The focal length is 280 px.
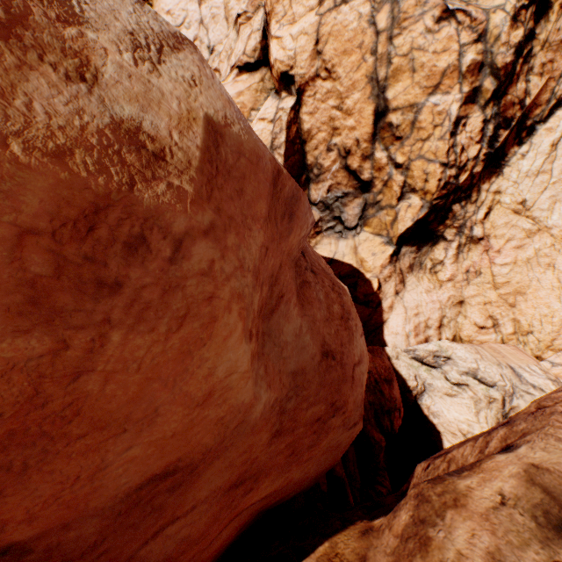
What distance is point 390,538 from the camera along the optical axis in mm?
4496

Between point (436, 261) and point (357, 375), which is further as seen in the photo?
point (436, 261)

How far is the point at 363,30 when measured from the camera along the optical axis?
16.0m

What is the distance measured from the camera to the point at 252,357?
2.94 metres

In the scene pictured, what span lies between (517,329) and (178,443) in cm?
2344

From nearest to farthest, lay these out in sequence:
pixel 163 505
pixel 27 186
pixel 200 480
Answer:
pixel 27 186
pixel 163 505
pixel 200 480

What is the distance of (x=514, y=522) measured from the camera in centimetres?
406

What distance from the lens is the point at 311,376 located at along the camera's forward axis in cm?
439

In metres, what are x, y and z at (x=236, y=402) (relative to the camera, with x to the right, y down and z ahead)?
(-0.45, 1.22, 2.83)

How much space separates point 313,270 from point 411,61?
1638 centimetres

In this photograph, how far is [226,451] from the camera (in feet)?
10.5

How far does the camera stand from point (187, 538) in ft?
10.5

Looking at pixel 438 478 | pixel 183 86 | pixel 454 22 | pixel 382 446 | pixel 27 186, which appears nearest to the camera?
pixel 27 186

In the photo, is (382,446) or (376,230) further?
(376,230)

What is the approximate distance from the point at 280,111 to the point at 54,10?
67.5 ft

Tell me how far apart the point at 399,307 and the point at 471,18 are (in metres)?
15.9

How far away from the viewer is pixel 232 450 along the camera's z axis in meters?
3.28

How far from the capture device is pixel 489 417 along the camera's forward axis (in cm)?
1538

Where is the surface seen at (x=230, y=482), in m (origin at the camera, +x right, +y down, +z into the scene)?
(-0.63, 2.53, 3.53)

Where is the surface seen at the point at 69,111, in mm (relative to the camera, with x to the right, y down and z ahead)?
(-1019, -820, 1356)

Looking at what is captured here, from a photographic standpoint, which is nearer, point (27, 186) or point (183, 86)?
point (27, 186)

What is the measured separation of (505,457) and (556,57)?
839 inches

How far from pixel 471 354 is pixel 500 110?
14.0m
